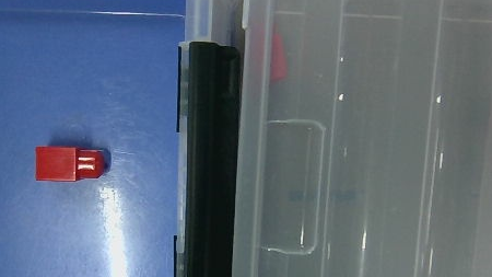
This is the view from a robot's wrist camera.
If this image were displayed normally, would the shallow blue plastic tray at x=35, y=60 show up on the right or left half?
left
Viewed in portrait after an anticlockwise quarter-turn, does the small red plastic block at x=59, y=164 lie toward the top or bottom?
bottom
